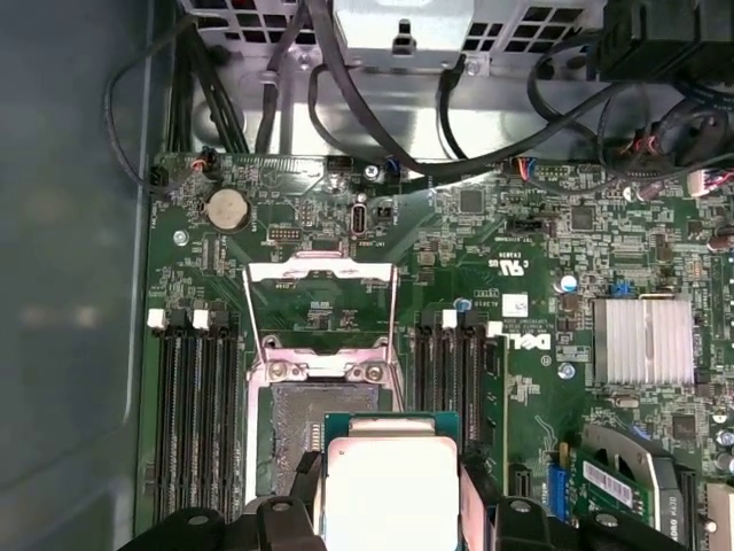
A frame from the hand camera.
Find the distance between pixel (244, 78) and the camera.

About 9.9 inches from the camera.

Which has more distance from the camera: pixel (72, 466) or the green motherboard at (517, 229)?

That's the green motherboard at (517, 229).

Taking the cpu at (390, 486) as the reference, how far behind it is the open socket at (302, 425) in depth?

Just about 3.0 inches.

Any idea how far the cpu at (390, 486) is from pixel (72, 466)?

About 4.9 inches, straight-line.

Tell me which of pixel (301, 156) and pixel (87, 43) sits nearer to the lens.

That would be pixel (87, 43).

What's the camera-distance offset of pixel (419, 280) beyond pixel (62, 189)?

2.8 inches, approximately.

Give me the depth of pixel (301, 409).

That's 8.7 inches.

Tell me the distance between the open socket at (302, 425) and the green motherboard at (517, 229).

They're about 5.7 inches apart.

